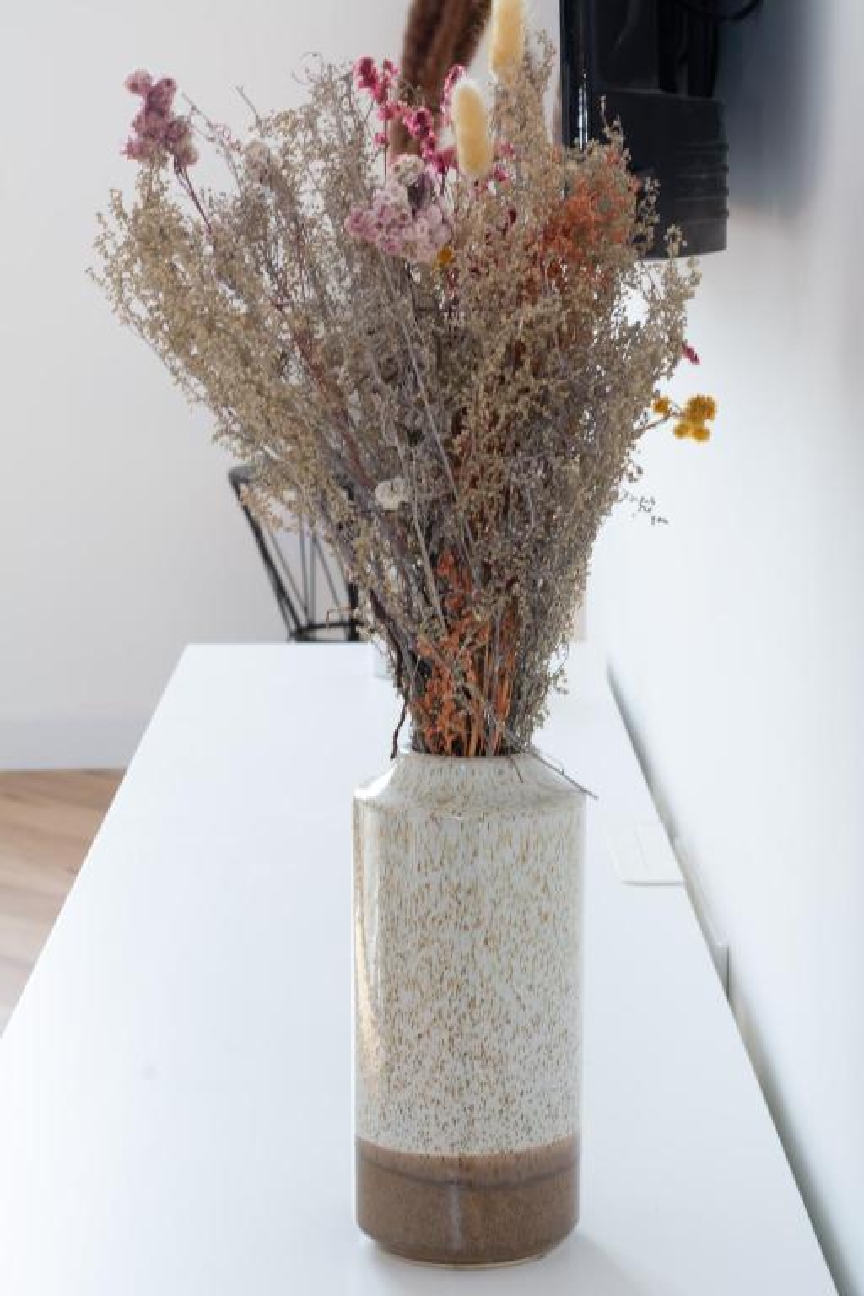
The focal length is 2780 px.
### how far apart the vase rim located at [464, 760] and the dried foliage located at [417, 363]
0.20 metres

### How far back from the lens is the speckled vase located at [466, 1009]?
1.37 metres

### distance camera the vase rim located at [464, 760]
1.38 metres

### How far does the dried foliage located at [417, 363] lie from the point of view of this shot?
1.32 metres

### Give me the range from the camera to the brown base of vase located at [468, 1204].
1.39 metres

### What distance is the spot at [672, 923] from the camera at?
1.90 metres

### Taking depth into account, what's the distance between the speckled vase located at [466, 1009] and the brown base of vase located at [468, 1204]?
0.10 metres

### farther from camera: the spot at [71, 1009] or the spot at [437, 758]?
The spot at [71, 1009]

